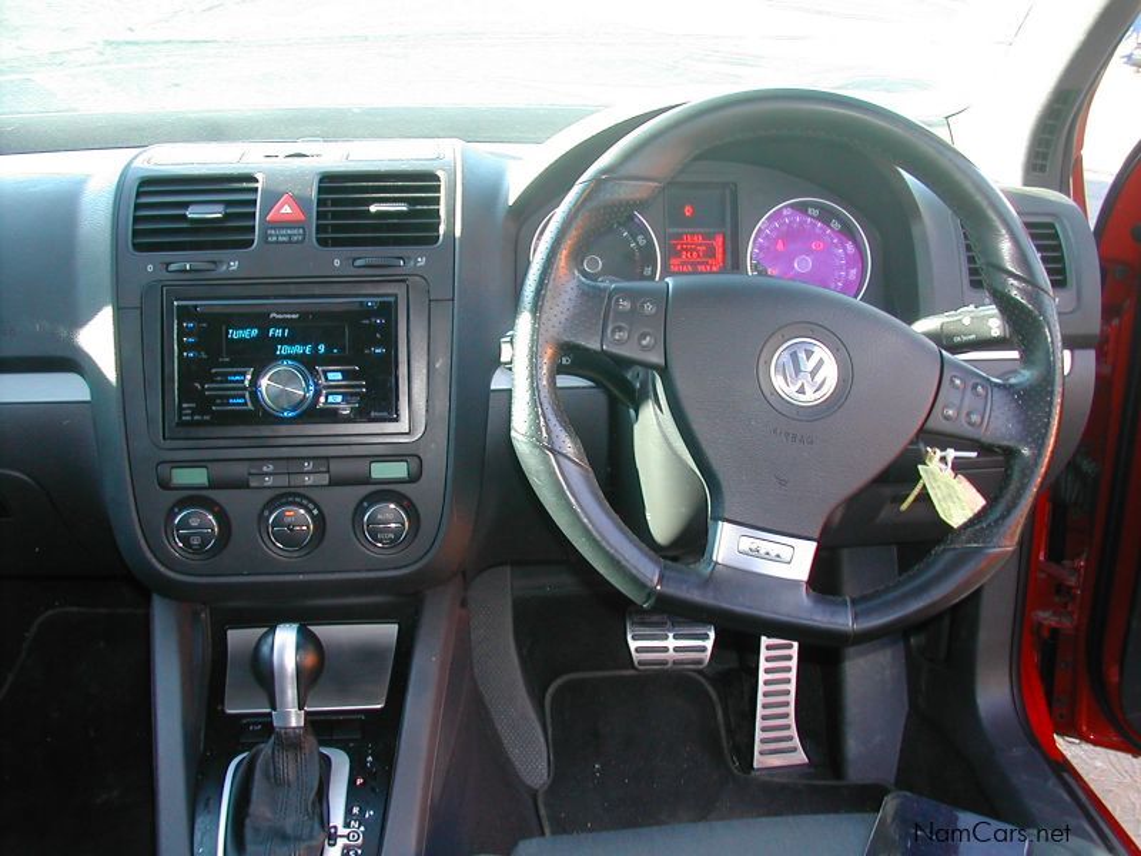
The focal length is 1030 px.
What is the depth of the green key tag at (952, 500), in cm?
126.0
